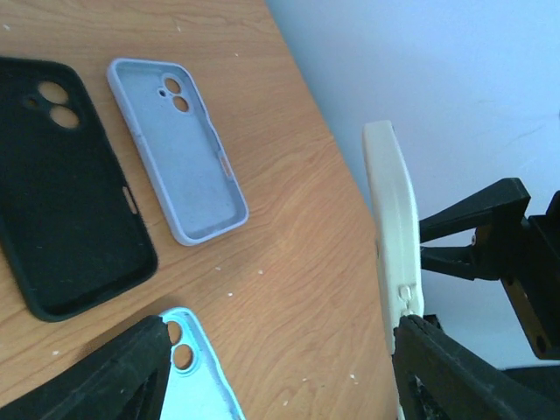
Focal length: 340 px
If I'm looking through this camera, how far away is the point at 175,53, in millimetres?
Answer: Around 315mm.
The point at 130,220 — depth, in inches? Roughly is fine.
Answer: That's 9in.
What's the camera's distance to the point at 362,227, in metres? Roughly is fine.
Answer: Looks like 0.50m.
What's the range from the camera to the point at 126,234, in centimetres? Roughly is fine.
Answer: The camera is 22cm from the point at 126,234.
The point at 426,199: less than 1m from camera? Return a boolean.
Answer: True
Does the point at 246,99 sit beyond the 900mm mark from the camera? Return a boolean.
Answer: False
